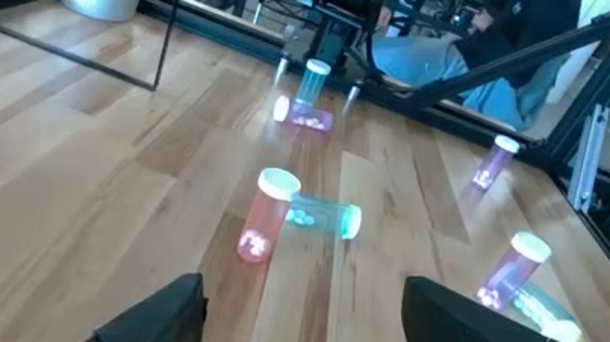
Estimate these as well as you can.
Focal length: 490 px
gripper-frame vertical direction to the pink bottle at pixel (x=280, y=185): down
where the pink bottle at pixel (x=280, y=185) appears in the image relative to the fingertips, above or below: above
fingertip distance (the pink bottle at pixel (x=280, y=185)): 0.196 m
